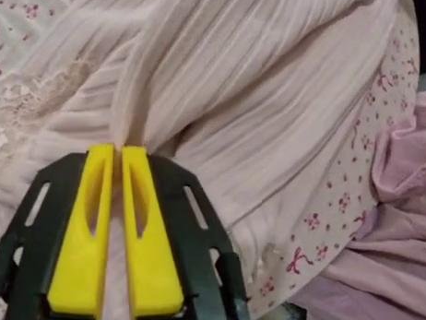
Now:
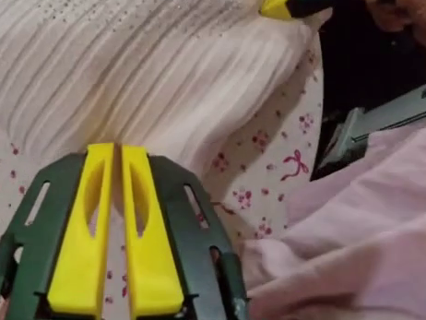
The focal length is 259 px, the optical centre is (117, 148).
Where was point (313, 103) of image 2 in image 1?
[414, 34]
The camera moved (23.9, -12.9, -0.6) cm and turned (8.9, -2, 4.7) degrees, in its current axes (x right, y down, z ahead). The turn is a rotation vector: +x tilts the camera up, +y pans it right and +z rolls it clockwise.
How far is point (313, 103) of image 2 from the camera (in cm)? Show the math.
In image 1: (414, 34)
Lens distortion: too large to triangulate
Depth by eye ≈ 21.8 cm
